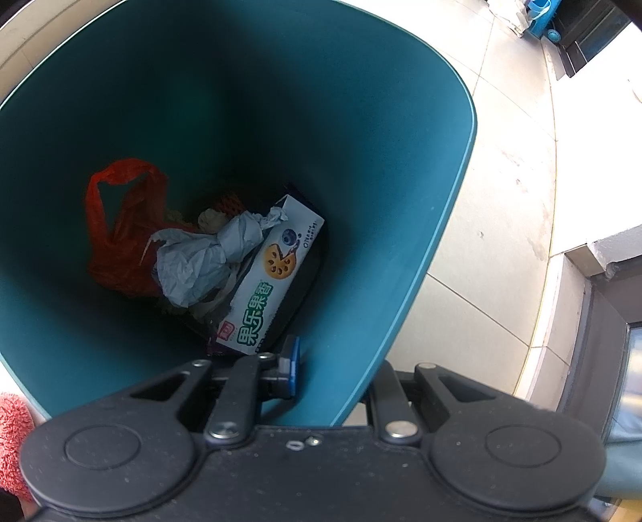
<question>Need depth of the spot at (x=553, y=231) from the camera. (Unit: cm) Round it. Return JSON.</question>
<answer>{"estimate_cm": 46}</answer>
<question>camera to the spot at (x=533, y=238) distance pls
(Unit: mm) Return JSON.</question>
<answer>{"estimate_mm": 451}</answer>
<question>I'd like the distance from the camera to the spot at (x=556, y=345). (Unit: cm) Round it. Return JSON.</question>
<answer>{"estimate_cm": 38}</answer>
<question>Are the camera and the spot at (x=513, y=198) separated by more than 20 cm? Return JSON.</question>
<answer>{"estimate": true}</answer>
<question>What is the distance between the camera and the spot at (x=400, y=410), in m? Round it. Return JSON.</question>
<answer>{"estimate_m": 0.06}</answer>
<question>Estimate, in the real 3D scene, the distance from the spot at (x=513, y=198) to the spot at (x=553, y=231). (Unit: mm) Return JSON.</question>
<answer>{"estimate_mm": 124}</answer>
